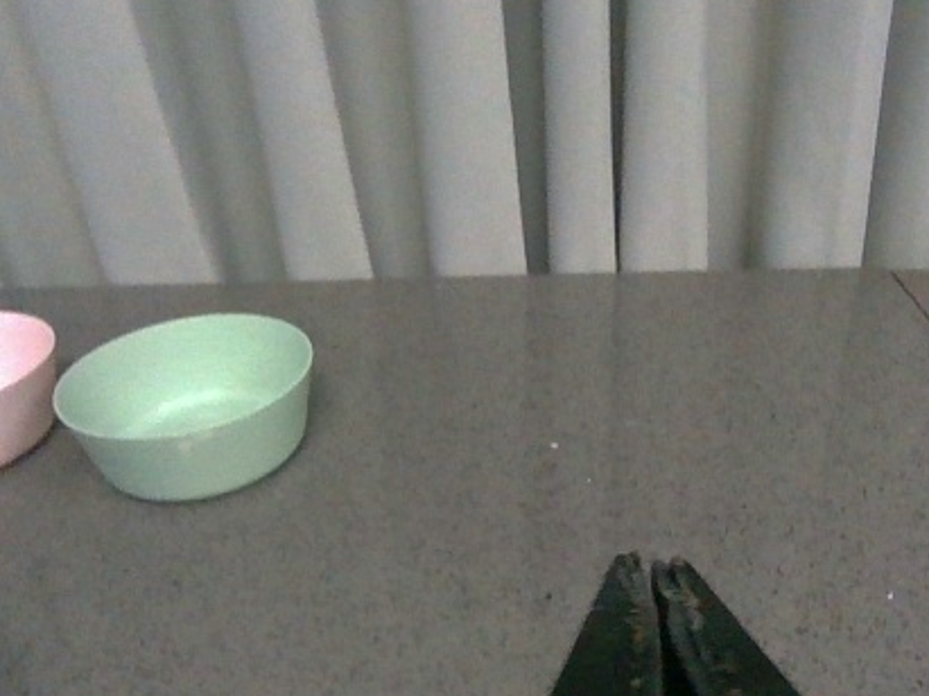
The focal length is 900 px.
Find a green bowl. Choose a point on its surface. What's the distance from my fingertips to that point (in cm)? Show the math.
Where the fingertips would meet: pixel (615, 576), depth ≈ 10.0 cm
Green bowl: pixel (188, 407), depth ≈ 47.9 cm
Ahead = object depth - fingertip depth = 47.9 - 10.0 = 37.9 cm
Right of the fingertips ≈ -19.7 cm
Down from the fingertips ≈ -0.5 cm
Distance = sqrt(ahead^2 + right^2 + down^2) = sqrt(37.9^2 + (-19.7)^2 + (-0.5)^2) = 42.7 cm
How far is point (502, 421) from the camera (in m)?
0.47
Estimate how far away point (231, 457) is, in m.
0.40
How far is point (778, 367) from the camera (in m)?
0.51
